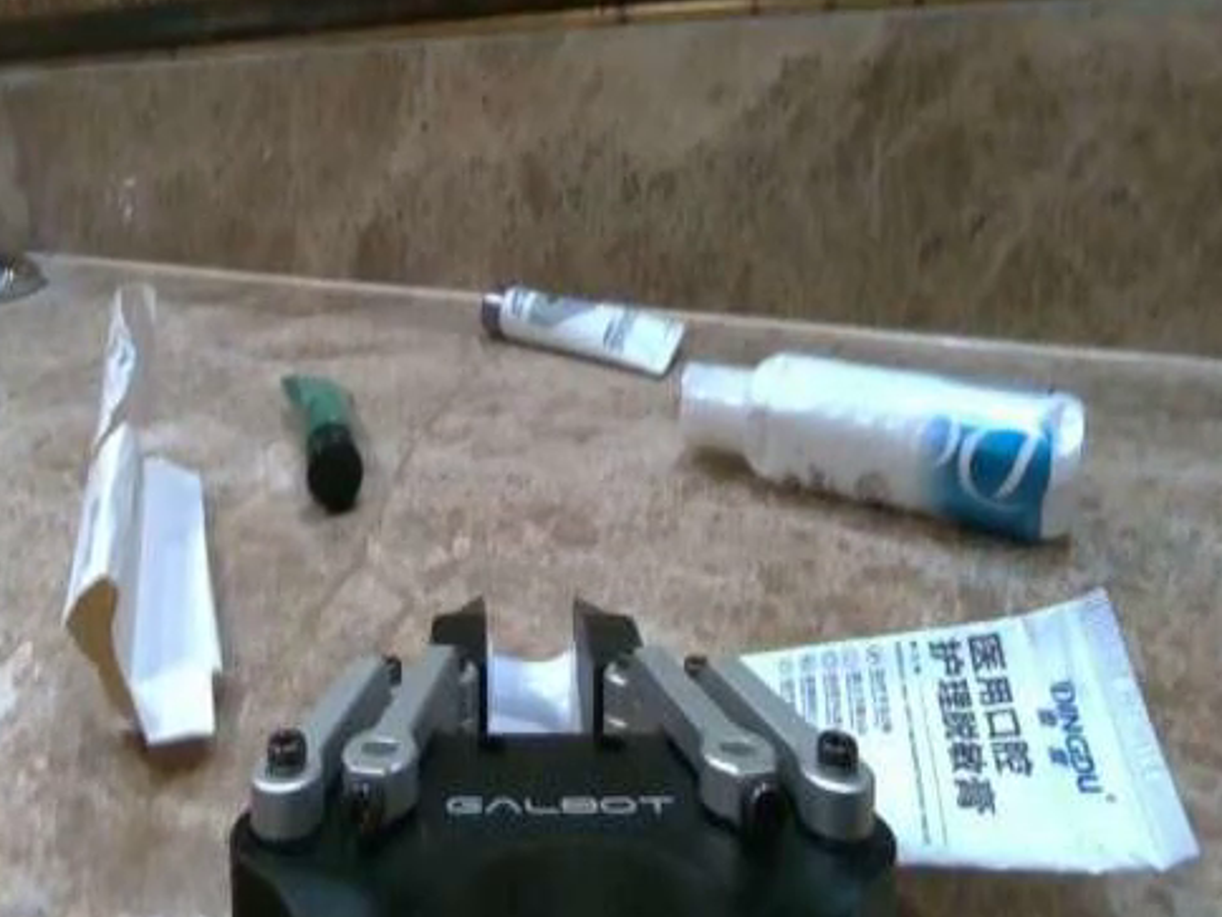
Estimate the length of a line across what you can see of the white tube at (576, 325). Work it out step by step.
Physical size ≈ 11.0 cm
Edge pixels: (483, 302), (676, 350)
Size in the image = √((676 - 483)² + (350 - 302)²) = 199 px
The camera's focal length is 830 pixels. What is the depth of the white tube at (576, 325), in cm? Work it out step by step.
Depth = focal length · physical size / size in the image = 830 · 11.0 / 199 = 45.9 cm
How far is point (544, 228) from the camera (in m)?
0.491
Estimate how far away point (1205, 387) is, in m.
0.346
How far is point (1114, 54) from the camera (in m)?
0.350
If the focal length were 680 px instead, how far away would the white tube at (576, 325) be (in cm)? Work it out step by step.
Depth = focal length · physical size / size in the image = 680 · 11.0 / 199 = 37.6 cm
